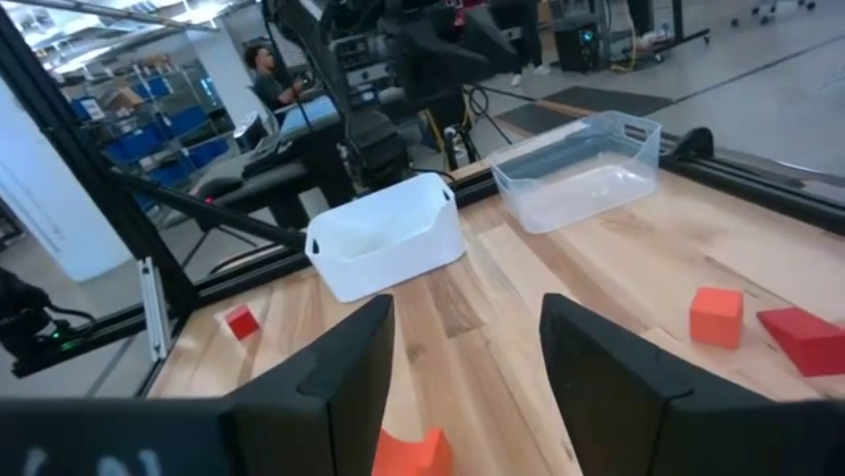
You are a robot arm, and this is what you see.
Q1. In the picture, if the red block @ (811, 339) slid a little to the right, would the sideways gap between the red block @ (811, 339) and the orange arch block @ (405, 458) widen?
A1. yes

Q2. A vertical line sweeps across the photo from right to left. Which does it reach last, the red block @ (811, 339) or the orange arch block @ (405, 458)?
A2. the orange arch block

